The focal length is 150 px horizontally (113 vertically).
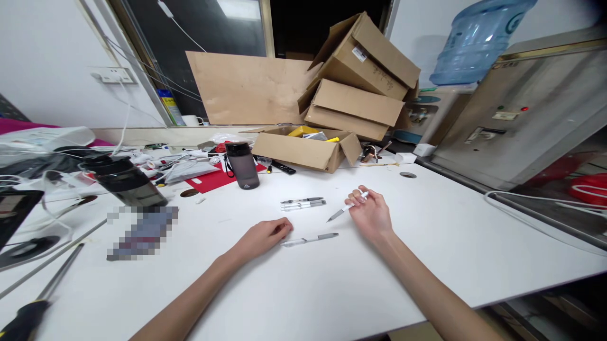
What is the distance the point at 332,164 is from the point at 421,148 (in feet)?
1.869

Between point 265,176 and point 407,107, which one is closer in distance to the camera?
point 265,176

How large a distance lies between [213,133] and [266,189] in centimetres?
80.1

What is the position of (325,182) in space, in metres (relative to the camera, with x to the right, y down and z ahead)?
(0.063, 0.076, 0.609)

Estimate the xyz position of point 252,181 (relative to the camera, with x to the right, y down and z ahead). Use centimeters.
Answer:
(-20.9, 6.0, 53.7)

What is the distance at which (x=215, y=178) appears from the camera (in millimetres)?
635

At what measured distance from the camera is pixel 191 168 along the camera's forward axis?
0.610m

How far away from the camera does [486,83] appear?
52.5 cm

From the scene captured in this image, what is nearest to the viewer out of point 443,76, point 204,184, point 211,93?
point 204,184

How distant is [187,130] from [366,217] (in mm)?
1276

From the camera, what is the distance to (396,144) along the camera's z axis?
3.529ft

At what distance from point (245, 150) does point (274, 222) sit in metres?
0.295

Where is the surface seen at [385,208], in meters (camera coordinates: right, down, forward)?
(0.157, 0.110, 0.308)

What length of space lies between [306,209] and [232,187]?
0.313 meters

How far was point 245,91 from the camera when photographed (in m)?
0.977

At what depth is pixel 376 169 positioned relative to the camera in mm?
735

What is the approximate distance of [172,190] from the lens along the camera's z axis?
0.551 meters

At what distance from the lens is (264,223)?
1.117 feet

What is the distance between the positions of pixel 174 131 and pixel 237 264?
48.23 inches

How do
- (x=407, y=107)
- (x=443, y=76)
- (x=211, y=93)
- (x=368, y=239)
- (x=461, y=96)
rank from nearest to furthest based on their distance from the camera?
(x=368, y=239)
(x=461, y=96)
(x=443, y=76)
(x=211, y=93)
(x=407, y=107)

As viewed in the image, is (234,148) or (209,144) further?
(209,144)

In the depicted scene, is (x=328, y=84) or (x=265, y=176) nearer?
(x=265, y=176)

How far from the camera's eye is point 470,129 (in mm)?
606
